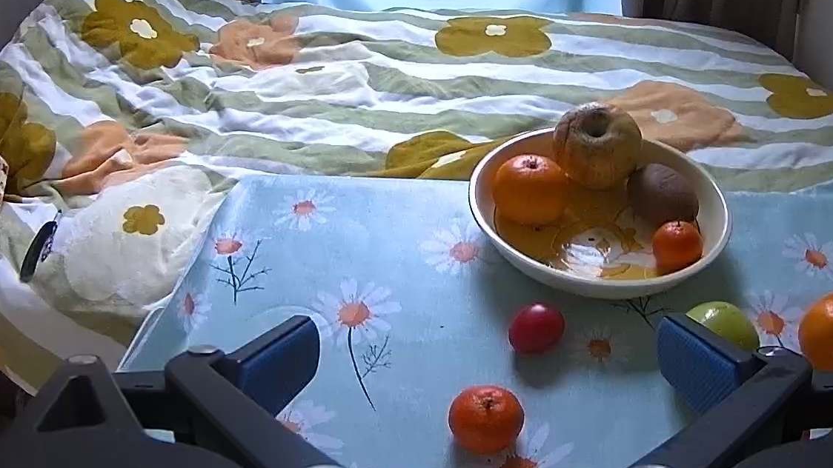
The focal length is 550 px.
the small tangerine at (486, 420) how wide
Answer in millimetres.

Somewhere near 39 mm.

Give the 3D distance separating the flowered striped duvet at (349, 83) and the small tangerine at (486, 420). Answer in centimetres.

Looks like 89.1 cm.

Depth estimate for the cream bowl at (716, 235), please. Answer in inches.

About 14.8 in from the camera.

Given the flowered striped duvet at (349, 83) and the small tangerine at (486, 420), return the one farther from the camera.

The flowered striped duvet is further away.

